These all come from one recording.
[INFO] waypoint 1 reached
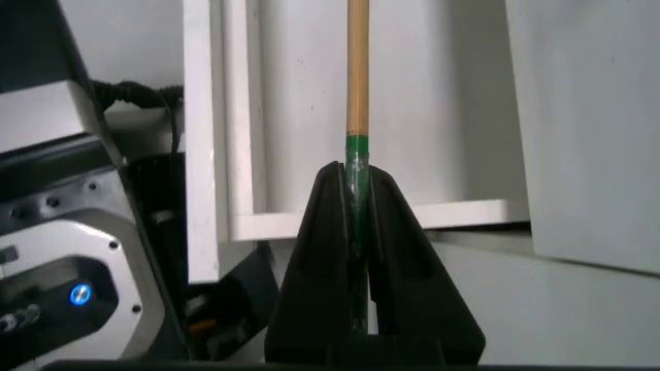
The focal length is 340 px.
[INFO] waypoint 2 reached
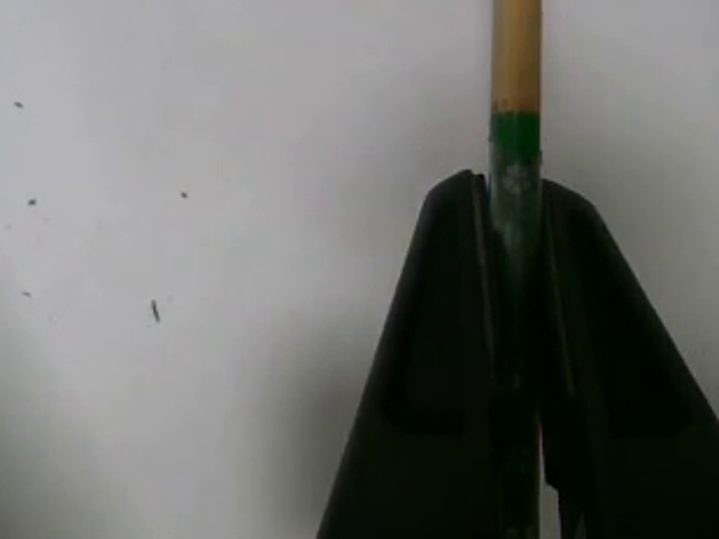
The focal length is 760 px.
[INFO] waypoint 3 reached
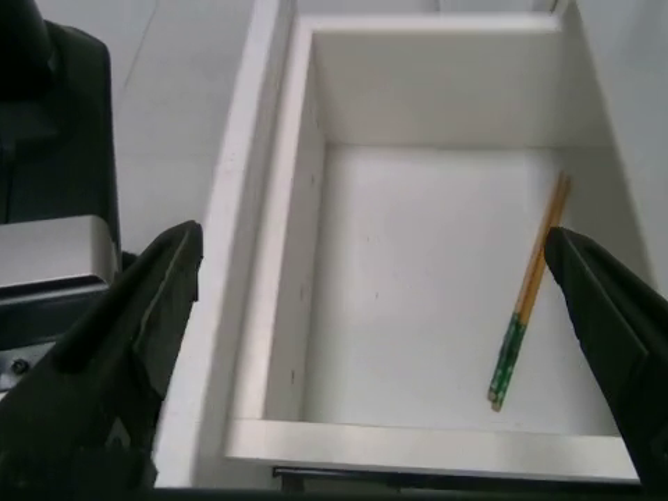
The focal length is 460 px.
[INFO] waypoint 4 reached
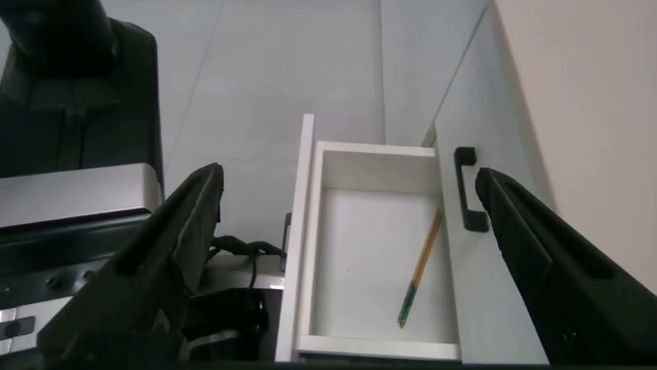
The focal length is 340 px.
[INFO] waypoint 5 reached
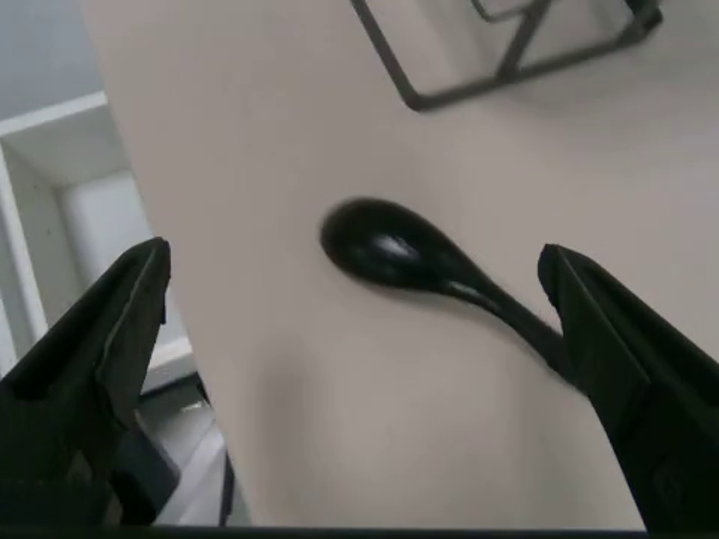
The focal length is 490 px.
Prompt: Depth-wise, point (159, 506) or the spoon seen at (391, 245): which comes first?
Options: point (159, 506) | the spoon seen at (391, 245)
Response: the spoon seen at (391, 245)

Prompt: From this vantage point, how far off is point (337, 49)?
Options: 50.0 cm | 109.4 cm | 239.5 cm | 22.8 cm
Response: 22.8 cm

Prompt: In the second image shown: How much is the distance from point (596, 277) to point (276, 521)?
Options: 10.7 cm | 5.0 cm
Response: 10.7 cm

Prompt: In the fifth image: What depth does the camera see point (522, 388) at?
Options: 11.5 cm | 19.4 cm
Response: 19.4 cm

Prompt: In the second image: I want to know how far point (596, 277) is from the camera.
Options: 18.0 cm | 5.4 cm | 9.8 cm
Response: 9.8 cm

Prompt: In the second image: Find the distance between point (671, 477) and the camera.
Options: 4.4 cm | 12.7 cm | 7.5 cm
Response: 7.5 cm

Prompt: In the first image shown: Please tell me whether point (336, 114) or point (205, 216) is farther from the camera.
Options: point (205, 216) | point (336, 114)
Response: point (336, 114)

